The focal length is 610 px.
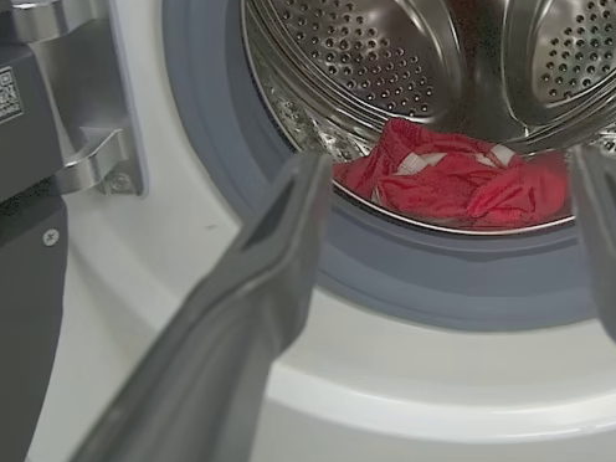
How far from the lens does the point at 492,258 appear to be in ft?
1.352

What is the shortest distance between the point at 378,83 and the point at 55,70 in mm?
452

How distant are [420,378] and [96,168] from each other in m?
0.238

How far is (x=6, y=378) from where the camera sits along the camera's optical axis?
0.320m

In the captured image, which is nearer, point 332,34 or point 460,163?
point 460,163

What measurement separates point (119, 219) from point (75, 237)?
2.3 cm

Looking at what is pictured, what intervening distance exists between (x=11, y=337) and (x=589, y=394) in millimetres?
334

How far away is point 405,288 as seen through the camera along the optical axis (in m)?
0.385

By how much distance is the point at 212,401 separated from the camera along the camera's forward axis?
0.253ft

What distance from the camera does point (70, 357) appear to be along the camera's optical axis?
431mm

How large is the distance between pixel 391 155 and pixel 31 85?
32.6cm

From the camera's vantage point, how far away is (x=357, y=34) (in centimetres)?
68.7

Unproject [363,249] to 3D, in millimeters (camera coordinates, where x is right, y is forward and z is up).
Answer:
(34, 390, -11)

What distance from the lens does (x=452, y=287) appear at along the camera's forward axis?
15.29 inches

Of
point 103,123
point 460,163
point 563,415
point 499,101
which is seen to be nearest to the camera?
point 103,123

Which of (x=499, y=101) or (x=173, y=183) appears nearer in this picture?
(x=173, y=183)

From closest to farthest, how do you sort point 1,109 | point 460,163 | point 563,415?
point 1,109
point 563,415
point 460,163

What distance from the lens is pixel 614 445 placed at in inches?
16.20

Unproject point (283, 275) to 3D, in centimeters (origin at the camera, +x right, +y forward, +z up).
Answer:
(-0.3, 9.0, -0.6)

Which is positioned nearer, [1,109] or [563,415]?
[1,109]

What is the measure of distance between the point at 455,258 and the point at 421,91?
35.0 cm

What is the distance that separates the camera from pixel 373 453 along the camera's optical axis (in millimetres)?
452

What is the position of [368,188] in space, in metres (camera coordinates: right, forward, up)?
(0.050, 0.533, 0.036)
